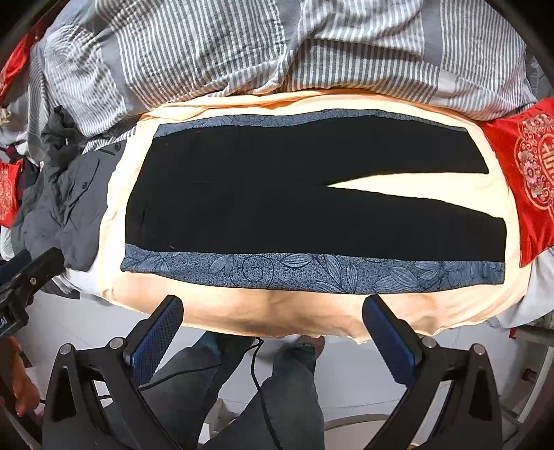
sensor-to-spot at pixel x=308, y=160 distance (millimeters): 370
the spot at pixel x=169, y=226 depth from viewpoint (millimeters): 364
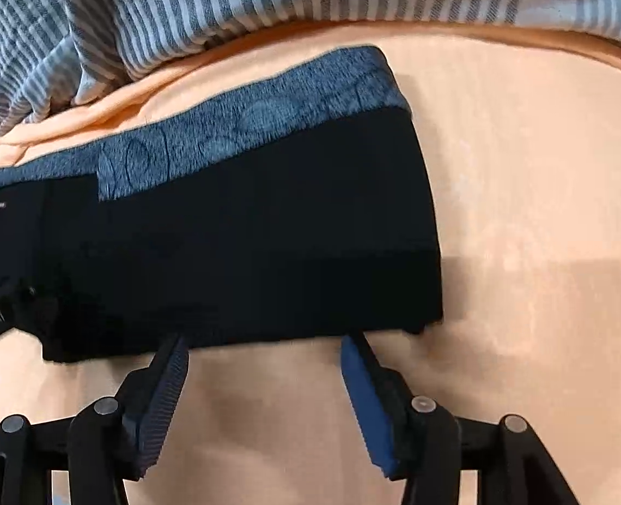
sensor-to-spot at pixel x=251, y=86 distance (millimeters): 189
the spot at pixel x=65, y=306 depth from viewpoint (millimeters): 228
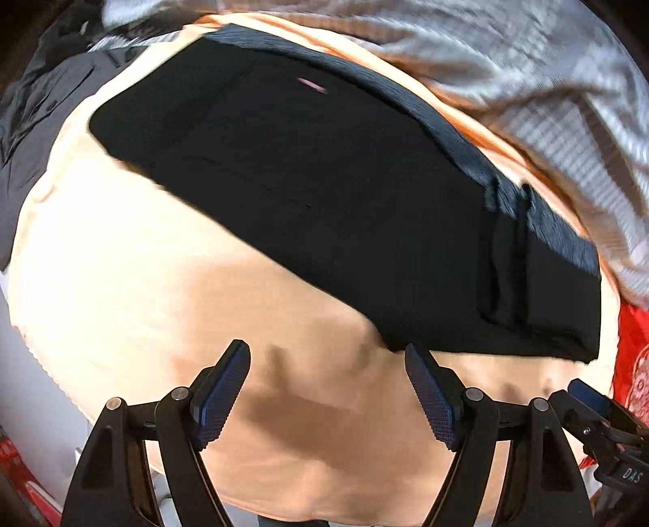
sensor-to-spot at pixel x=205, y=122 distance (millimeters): 171
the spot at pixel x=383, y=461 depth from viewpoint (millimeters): 161
